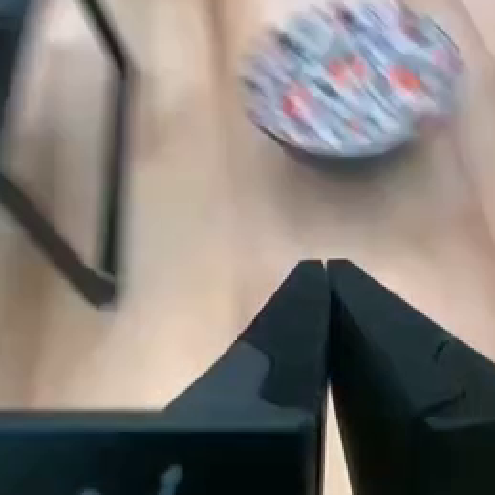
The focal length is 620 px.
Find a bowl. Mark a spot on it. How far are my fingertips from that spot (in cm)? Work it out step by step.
Where the fingertips would meet: pixel (329, 293), depth ≈ 11.0 cm
Bowl: pixel (350, 81), depth ≈ 39.7 cm
Forward = object depth - fingertip depth = 39.7 - 11.0 = 28.7 cm
Right of the fingertips ≈ 4.0 cm
Down from the fingertips ≈ -8.6 cm
Distance = √(forward² + right² + down²) = √(28.7² + 4.0² + (-8.6)²) = 30.2 cm
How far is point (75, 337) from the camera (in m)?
0.34
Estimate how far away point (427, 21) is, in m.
0.36
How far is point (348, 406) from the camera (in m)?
0.09
